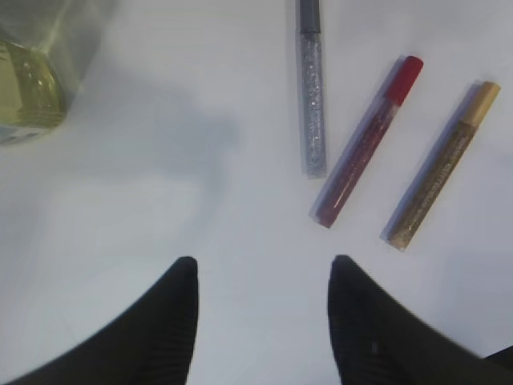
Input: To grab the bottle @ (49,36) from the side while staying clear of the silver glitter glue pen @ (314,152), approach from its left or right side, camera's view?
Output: left
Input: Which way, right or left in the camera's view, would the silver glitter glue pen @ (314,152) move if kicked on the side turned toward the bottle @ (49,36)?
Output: right
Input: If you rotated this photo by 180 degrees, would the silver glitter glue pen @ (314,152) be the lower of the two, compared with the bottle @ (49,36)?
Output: no
